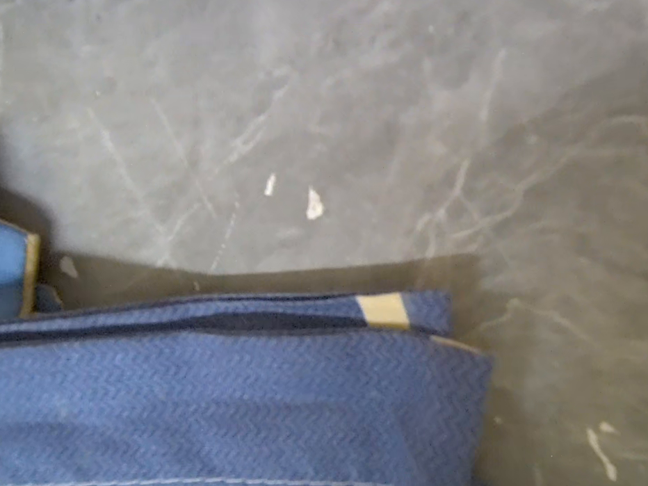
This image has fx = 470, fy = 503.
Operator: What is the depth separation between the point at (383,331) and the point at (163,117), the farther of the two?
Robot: The camera's distance to the point at (163,117) is greater than its distance to the point at (383,331) by 2.4 cm.
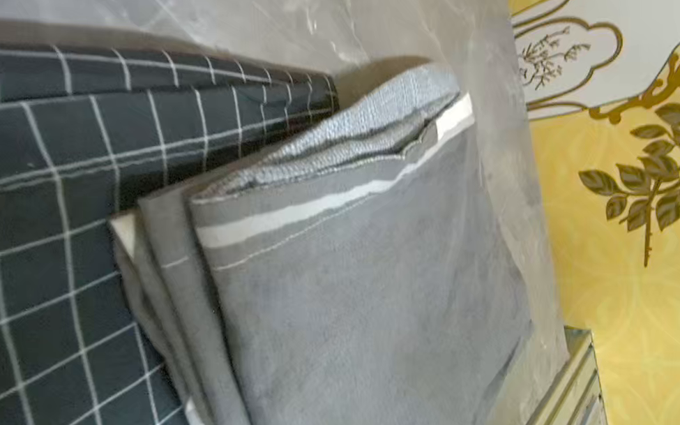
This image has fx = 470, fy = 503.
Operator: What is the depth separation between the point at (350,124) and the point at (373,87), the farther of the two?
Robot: The camera's distance to the point at (373,87) is greater than its distance to the point at (350,124) by 7.4 cm.
